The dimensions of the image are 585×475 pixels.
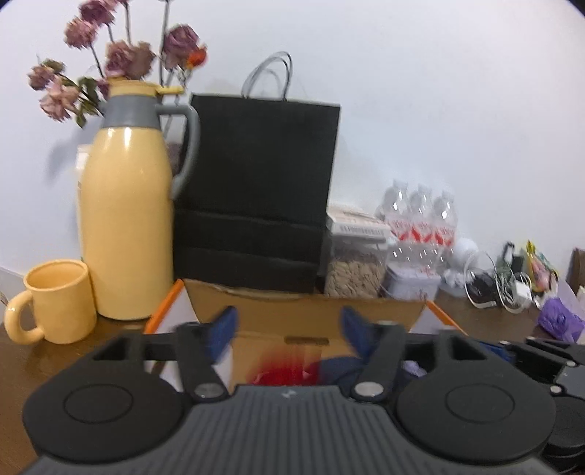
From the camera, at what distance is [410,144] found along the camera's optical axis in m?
0.517

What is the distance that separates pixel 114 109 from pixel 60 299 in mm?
235

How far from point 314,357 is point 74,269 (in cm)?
33.2

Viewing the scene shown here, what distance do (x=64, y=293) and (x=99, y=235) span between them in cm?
8.5

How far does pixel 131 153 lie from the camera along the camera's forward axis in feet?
0.893

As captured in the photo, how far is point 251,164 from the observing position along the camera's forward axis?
416mm

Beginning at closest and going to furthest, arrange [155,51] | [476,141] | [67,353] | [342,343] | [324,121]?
[67,353] < [342,343] < [324,121] < [155,51] < [476,141]

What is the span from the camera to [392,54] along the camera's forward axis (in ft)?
1.496

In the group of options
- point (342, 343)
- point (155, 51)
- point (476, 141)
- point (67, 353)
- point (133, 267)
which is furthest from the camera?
point (476, 141)

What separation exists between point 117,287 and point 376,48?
639mm

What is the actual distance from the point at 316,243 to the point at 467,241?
1.227 ft

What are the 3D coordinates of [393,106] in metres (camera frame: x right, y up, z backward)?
(0.216, 0.287, -0.493)

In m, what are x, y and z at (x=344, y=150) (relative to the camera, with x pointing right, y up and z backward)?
(0.108, 0.186, -0.518)

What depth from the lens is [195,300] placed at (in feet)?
1.022

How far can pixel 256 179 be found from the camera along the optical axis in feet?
1.382

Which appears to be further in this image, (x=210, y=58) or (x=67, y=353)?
(x=210, y=58)

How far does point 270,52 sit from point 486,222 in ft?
2.131

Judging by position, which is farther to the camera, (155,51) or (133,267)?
(155,51)

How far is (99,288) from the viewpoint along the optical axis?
0.287 metres

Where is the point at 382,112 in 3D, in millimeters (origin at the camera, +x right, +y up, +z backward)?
(191, 271, -497)

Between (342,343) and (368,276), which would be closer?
(342,343)

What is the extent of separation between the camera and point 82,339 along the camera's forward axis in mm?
246

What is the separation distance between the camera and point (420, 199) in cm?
52.9
